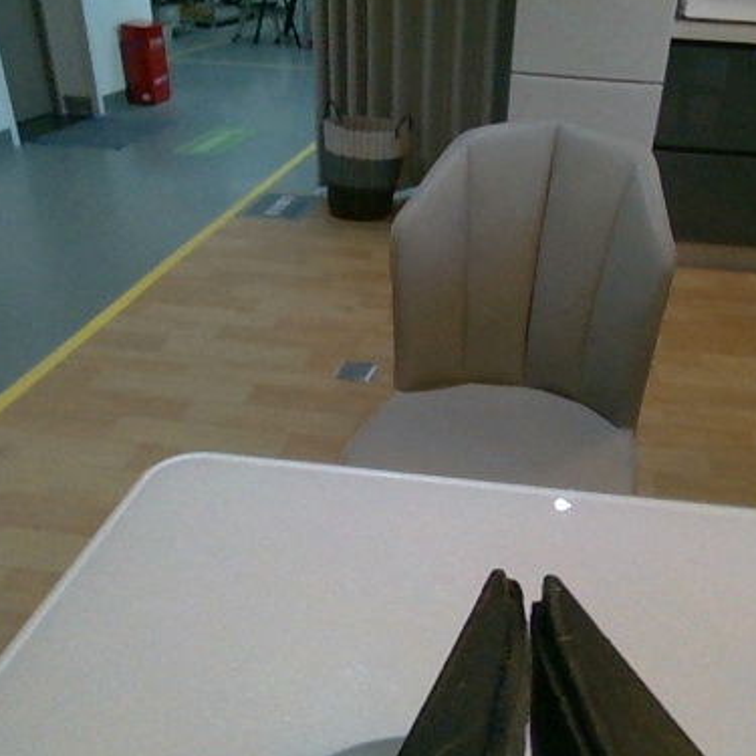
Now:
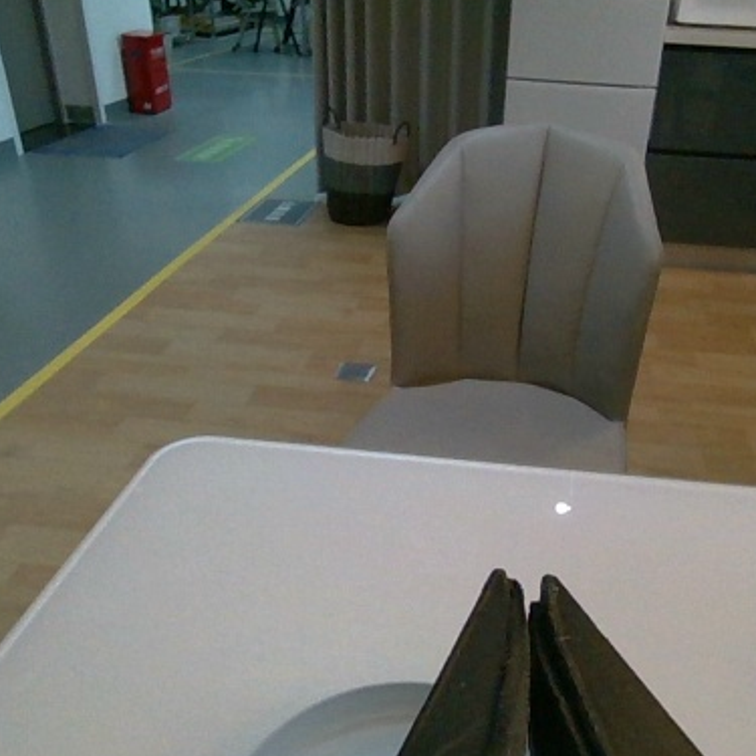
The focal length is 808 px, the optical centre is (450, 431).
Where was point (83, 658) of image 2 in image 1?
[67, 698]
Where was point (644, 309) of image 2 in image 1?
[656, 314]
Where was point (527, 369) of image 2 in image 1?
[533, 375]
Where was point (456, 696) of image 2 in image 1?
on the gripper
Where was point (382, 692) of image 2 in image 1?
[388, 743]
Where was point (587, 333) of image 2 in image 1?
[596, 338]
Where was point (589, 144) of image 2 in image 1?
[601, 143]
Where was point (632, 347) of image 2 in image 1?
[642, 353]
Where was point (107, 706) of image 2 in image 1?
[92, 754]
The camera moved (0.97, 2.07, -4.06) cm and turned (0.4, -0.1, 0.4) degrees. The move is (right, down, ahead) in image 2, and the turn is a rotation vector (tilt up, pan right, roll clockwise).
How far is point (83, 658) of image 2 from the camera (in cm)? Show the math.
In image 1: (67, 698)
Lens distortion: small
Without the rotation = (67, 698) rotated by (-0.4, 0.1, -0.4) degrees = (70, 707)
Parallax in y = 707 - 658 = 49 px
Pixels from centre = 707 - 431 = 276 px
Depth = (focal length × move down - pixels from centre × move ahead) / parallax = (808 × 2.07 - 276 × (-4.06)) / 49 = (1672.56 - (-1120.56)) / 49 = 2793.12 / 49 = 57.0 cm
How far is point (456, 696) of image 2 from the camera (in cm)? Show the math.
In image 1: it moves with the camera, so can't triangulate
Depth by eye ≈ 7.6 cm
